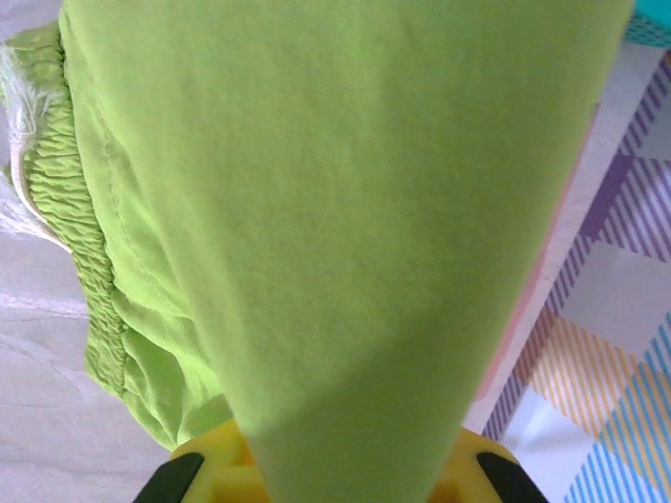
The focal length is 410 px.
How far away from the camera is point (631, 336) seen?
37.1cm

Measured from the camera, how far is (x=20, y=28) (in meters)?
0.209

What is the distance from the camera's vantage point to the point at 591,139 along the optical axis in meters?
0.355

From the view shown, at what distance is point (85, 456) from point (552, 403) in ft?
1.408

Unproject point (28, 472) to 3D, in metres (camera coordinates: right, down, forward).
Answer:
(-0.214, 0.155, 0.289)

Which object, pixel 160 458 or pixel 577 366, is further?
pixel 577 366

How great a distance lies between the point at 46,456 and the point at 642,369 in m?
0.483

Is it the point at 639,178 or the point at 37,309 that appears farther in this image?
the point at 639,178

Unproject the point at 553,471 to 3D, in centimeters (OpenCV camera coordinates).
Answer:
(22.4, 22.0, 41.1)

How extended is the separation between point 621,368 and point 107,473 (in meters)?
0.445

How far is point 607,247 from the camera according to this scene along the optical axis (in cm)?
40.6

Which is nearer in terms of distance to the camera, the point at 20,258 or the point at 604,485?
the point at 20,258

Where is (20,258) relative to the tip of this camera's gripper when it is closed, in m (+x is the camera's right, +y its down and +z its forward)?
(-0.186, -0.032, 0.150)

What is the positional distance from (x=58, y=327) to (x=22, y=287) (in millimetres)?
33

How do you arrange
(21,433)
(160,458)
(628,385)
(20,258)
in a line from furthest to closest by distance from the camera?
(628,385) > (160,458) > (21,433) > (20,258)

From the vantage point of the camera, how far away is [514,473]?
0.057 metres

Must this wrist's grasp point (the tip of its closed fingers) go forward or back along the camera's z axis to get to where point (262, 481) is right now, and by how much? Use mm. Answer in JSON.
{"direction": "back", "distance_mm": 35}

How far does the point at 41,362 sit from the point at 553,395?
45.6 cm

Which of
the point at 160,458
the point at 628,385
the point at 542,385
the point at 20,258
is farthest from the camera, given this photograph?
the point at 542,385

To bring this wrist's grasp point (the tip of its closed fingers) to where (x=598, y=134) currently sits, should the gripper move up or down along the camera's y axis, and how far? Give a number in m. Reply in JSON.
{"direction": "up", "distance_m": 0.138}

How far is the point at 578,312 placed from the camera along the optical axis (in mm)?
419

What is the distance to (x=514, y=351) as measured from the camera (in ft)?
1.402

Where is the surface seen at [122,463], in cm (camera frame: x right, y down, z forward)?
(-15.9, 16.1, 31.2)

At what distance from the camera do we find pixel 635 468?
35.0 centimetres

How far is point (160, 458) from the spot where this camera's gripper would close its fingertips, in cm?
29.4

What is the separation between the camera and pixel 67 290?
0.258m

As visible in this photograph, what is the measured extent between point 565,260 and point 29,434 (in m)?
0.501
